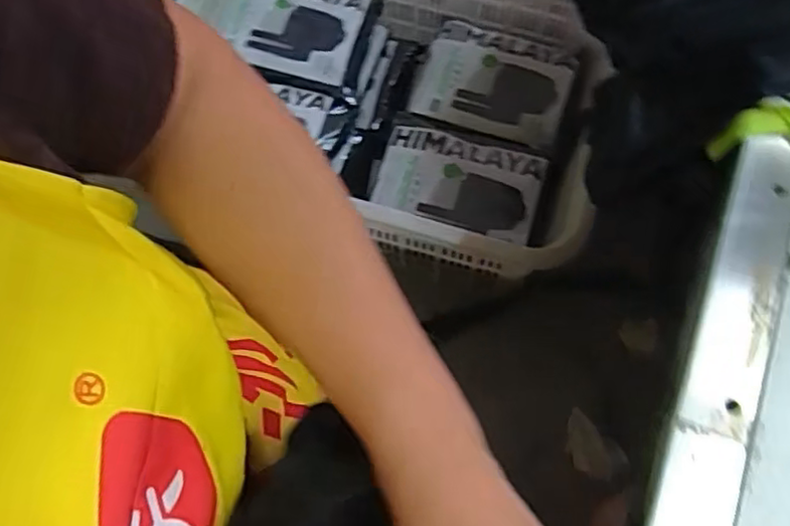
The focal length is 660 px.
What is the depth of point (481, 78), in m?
1.220
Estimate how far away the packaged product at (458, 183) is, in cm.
115.9
